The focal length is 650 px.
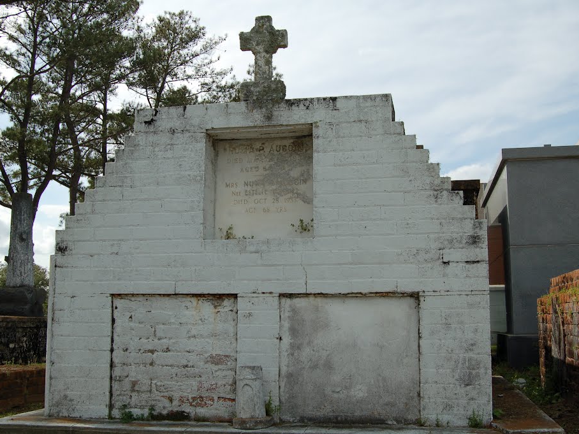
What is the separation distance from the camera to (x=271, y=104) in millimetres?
8318

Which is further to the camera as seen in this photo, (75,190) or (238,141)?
(75,190)

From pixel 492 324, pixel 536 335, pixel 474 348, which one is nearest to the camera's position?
pixel 474 348

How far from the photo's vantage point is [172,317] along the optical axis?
8.08 m

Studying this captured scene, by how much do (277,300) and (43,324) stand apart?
378 inches

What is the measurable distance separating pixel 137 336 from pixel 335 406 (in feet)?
8.49

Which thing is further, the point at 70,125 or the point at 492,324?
the point at 70,125

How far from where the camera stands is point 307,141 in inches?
335

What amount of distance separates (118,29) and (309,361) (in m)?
15.5

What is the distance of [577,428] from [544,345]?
104 inches

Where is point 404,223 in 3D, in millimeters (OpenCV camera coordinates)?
(1363, 75, 7720)

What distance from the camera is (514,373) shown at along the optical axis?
36.3 feet

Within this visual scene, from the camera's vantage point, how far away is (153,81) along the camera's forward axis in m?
20.0

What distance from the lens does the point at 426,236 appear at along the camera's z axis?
25.1ft

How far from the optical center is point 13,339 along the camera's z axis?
1391cm

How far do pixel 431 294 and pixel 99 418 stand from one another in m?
4.32

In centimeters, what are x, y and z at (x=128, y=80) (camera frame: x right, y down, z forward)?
(-497, -421, 2001)

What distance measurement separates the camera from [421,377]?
7.45 meters

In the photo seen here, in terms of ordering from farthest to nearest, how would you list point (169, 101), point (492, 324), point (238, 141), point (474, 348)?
point (169, 101)
point (492, 324)
point (238, 141)
point (474, 348)

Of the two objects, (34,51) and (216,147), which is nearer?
(216,147)

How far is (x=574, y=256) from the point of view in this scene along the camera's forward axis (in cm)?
1108

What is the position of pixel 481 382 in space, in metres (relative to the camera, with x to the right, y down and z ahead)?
(2.15, 1.85, 7.31)

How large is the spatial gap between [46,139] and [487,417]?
15.8 meters
